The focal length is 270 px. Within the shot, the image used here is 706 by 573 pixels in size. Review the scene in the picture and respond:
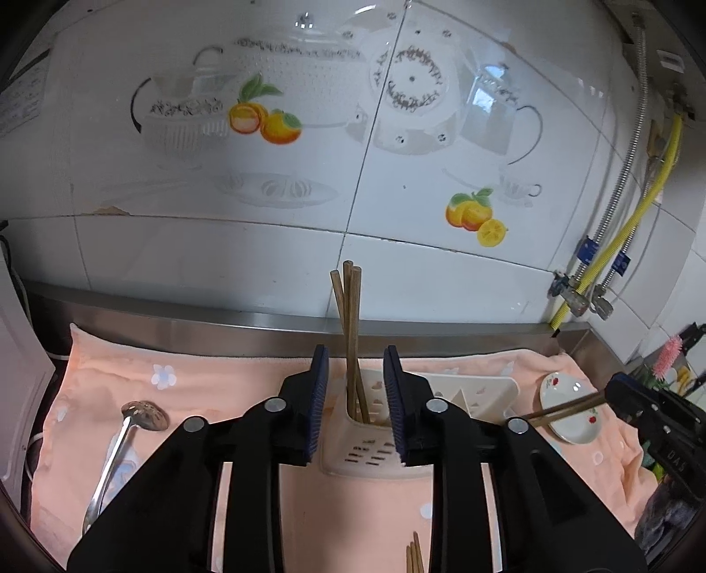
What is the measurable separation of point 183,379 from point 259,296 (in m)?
0.16

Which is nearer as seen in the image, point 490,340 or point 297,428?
point 297,428

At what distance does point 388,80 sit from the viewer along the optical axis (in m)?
0.19

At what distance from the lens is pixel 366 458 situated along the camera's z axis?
0.743 feet

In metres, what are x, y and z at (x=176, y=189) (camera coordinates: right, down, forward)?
(-0.168, -0.090, 0.203)

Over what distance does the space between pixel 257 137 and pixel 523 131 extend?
0.908ft

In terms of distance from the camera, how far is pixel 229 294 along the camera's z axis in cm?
28.1

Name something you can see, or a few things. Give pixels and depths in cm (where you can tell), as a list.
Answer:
- holder (375, 441): 20.2 cm
- ladle (119, 441)

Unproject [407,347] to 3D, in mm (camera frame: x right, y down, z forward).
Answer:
(69, 82, 347)

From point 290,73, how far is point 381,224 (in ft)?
0.56

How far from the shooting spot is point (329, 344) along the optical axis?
314 mm

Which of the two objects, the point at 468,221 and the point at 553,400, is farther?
the point at 553,400

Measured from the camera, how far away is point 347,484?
254 millimetres

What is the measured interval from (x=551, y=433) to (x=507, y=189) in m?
0.44

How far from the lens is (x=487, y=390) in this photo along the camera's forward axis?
263mm

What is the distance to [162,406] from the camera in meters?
0.25

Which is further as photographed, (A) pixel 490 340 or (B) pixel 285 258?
(A) pixel 490 340

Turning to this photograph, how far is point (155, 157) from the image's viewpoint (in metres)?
0.18
